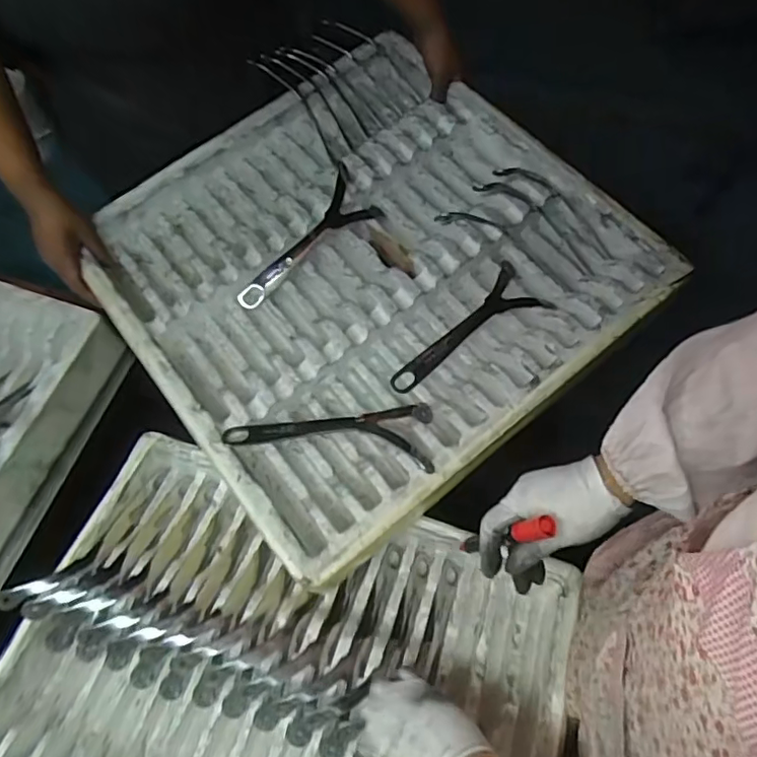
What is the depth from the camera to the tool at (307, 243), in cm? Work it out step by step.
Edges: (245, 309), (372, 205)
Actual size across the line of sight ≈ 20.8 cm
Size in pixels = √((372 - 245)² + (309 - 205)²) = 164 px
Focal length ≈ 570 px
Distance = focal length · actual size / size in pixels = 570 · 20.8 / 164 = 72.3 cm
